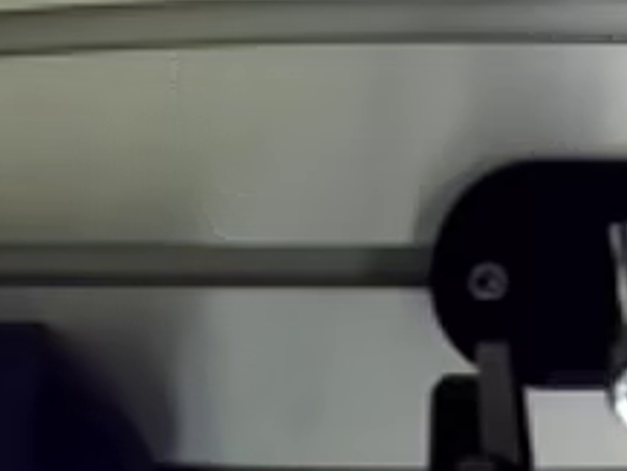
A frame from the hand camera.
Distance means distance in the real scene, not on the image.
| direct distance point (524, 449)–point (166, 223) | 110 mm |
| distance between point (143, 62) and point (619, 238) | 101 mm |
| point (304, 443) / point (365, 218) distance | 52 mm |
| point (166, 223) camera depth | 230 mm |
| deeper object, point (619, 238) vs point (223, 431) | point (223, 431) |
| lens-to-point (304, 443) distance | 238 mm |
